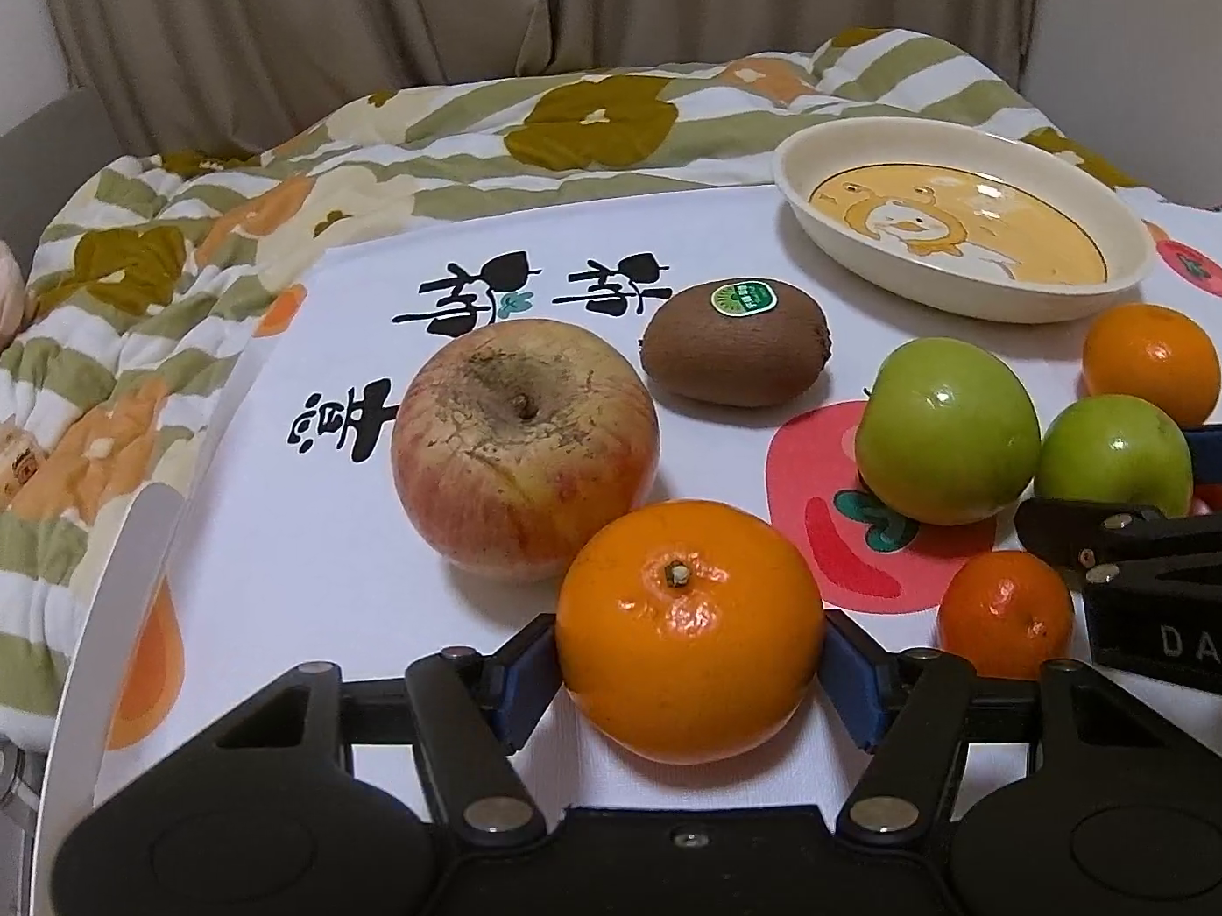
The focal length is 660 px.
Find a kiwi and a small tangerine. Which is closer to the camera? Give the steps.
Kiwi: at (734, 341), depth ≈ 20.8 cm
Small tangerine: at (1006, 613), depth ≈ 14.4 cm
Depths: 14.4 < 20.8
Answer: small tangerine
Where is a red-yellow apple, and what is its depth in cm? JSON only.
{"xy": [524, 445], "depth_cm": 14.8}
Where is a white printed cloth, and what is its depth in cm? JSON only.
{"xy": [369, 572], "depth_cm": 19.3}
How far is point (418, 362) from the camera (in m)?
0.263
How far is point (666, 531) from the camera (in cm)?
13.6
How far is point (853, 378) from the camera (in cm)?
24.1
